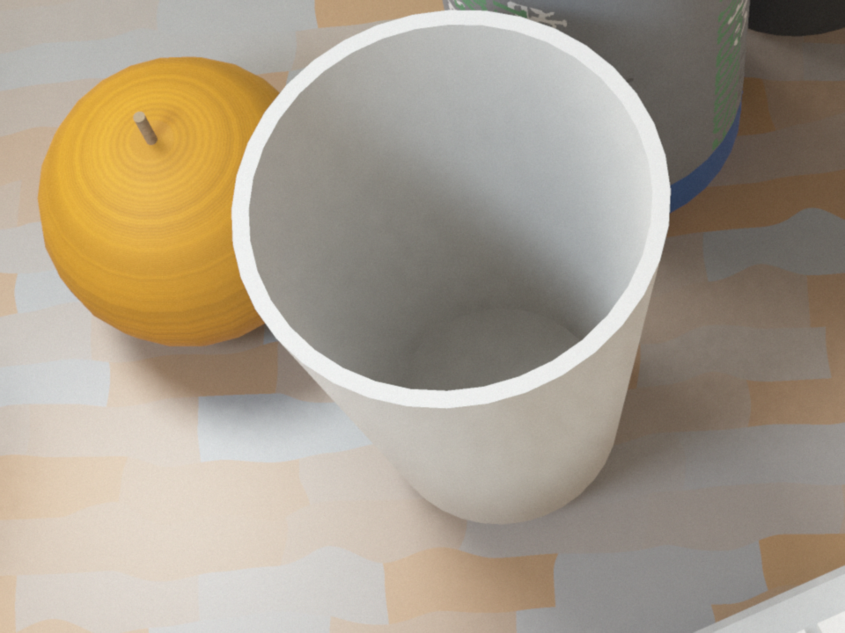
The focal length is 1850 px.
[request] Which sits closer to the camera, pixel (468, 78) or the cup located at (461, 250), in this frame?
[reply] pixel (468, 78)
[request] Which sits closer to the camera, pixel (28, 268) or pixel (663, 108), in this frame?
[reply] pixel (663, 108)
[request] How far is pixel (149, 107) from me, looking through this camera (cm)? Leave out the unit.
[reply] 39.3
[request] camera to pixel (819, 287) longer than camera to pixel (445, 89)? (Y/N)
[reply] Y
